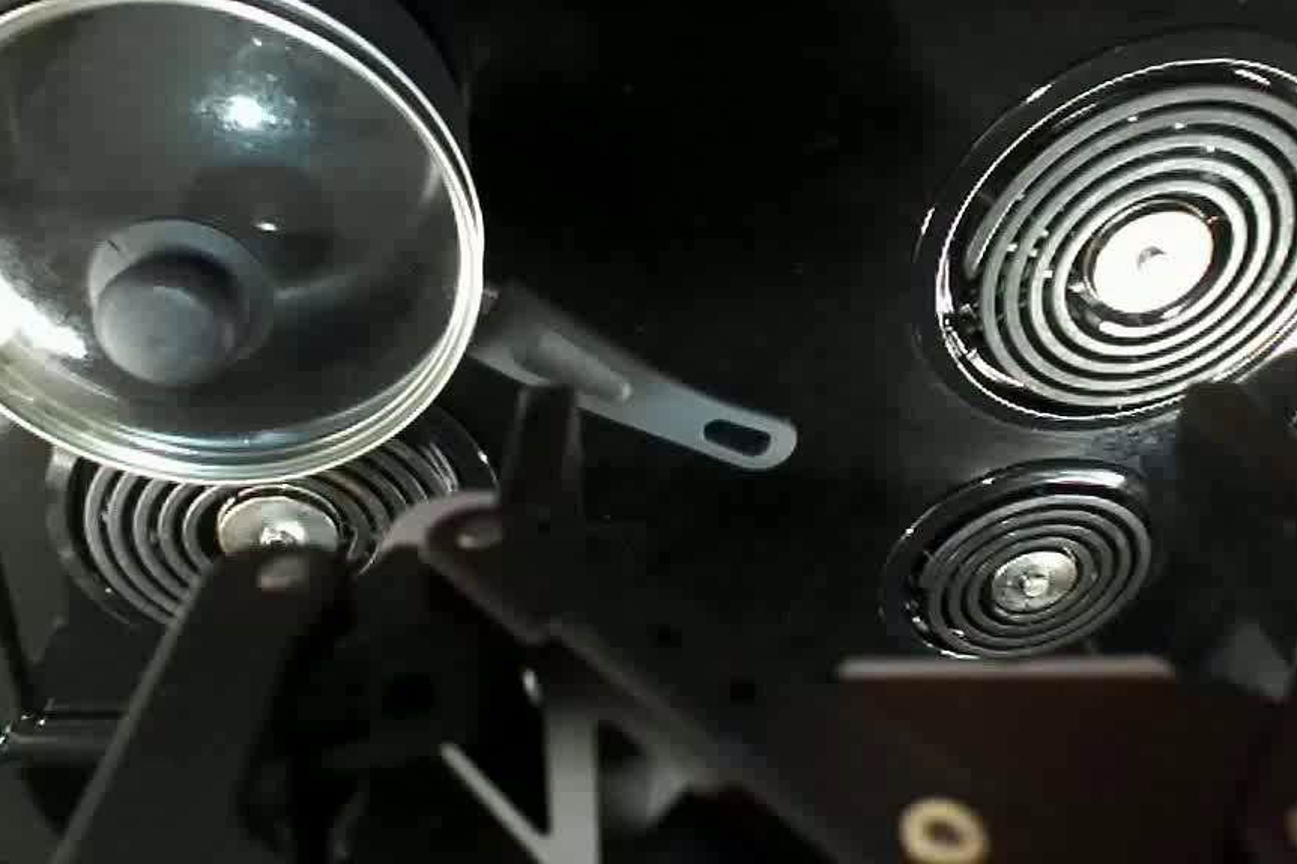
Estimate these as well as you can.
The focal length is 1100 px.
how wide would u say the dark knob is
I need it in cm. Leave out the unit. 4.4
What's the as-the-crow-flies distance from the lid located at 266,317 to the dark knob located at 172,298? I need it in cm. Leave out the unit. 3.4
